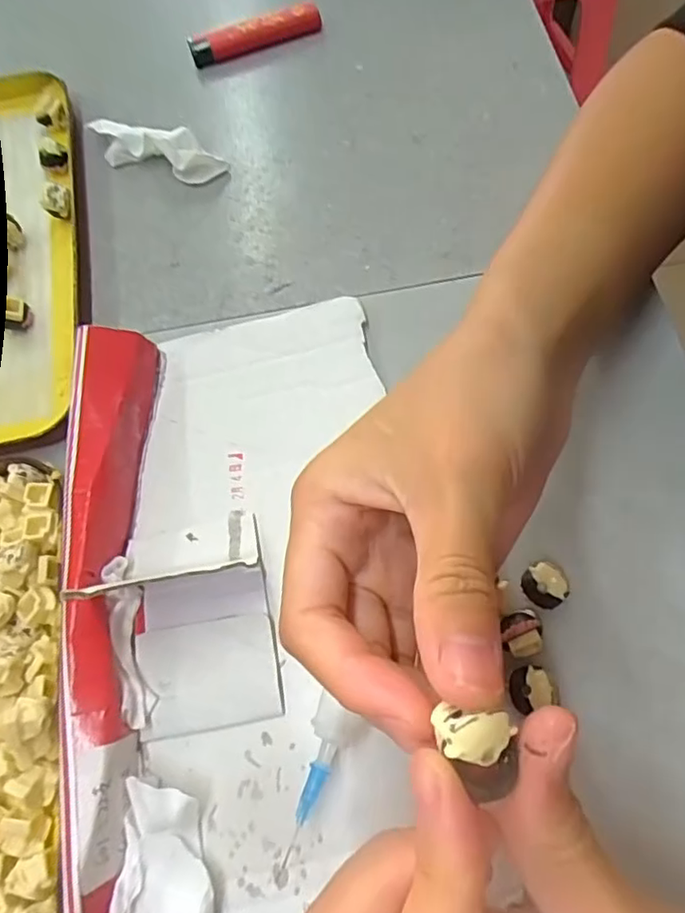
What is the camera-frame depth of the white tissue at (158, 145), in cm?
32.2
